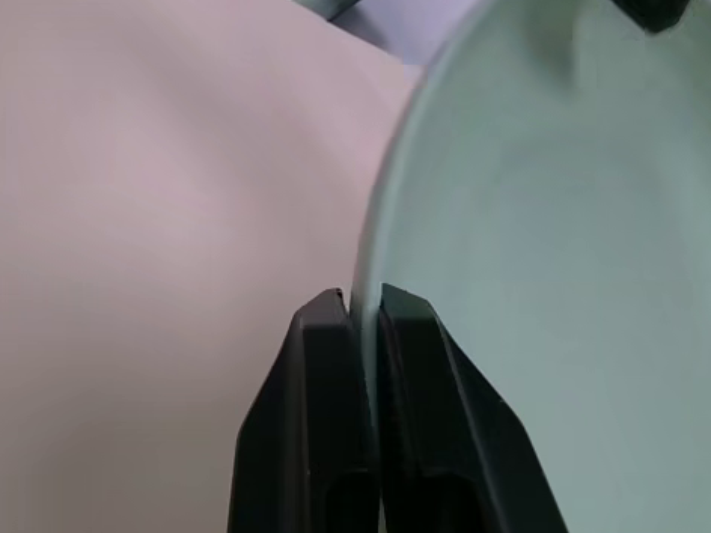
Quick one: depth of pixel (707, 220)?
About 17.5cm.

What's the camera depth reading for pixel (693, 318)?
The depth is 16.9cm.

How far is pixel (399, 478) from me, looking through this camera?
Depth: 6.7cm.

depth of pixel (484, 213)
The depth is 12.8cm.

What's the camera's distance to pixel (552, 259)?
I'd say 13.9cm.

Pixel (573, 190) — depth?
Approximately 14.6cm.

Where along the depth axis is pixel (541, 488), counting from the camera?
Estimated at 6.5cm.

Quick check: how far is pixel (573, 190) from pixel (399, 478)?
Straight line: 10.1cm.

